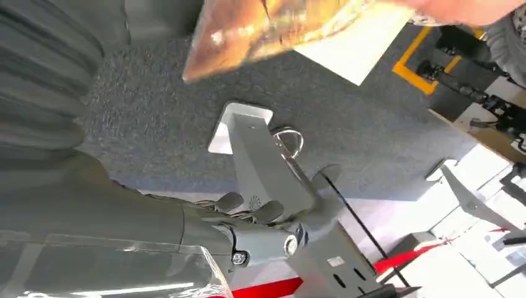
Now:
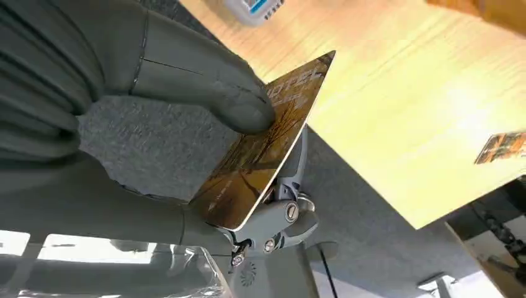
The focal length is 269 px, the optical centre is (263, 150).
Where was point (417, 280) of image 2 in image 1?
[423, 174]
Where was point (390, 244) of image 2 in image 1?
[386, 148]
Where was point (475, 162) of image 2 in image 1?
out of view
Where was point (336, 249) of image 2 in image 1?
[339, 170]
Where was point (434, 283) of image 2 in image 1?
[439, 171]
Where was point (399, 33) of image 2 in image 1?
out of view
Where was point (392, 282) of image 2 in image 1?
[401, 183]
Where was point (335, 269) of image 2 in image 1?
[345, 190]
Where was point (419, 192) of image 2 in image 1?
[337, 41]
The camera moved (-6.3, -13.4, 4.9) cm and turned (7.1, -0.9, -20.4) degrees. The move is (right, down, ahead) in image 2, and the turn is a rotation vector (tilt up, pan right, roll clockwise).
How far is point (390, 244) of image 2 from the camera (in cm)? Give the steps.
In image 1: (386, 148)
Lens distortion: small
Without the rotation = (386, 148) rotated by (-7.1, 0.9, 20.4) degrees = (380, 226)
Parallax in y = 226 − 244 = -18 px
Pixels from centre = 226 − 150 = 76 px
Depth = (focal length × move down − pixels from centre × move ahead) ÷ parallax = (269 × (-13.4) − 76 × 4.9) ÷ (-18) = (-3604.6 − 372.4) ÷ (-18) = -3977 ÷ (-18) = 220.9 cm
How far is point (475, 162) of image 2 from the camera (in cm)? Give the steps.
In image 1: out of view, so can't triangulate
Depth by eye ≈ 38.6 cm
